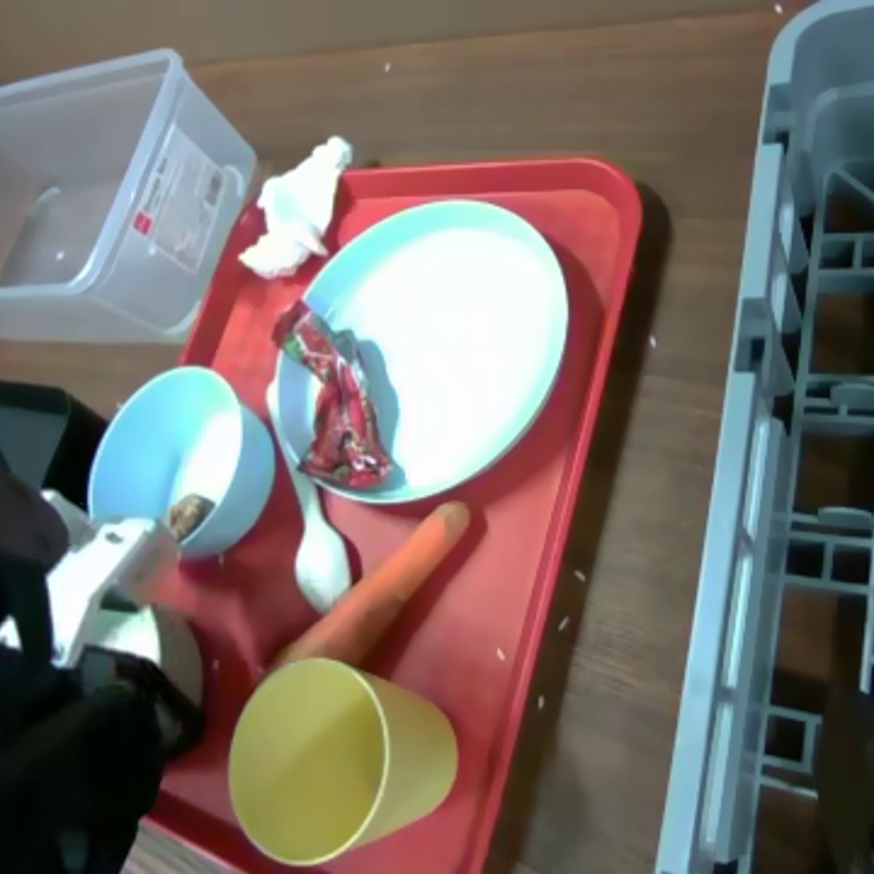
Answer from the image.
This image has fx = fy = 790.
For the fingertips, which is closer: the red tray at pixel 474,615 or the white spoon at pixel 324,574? red tray
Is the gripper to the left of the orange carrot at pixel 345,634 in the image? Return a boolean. False
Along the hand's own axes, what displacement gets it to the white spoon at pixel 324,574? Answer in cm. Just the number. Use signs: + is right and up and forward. -8.6, -17.5, 28.5
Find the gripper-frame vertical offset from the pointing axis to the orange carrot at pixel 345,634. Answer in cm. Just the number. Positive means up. -18.2
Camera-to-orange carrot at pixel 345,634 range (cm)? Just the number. 39.1
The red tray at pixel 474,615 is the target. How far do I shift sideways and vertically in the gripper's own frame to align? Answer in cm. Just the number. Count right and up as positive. -0.4, -17.2
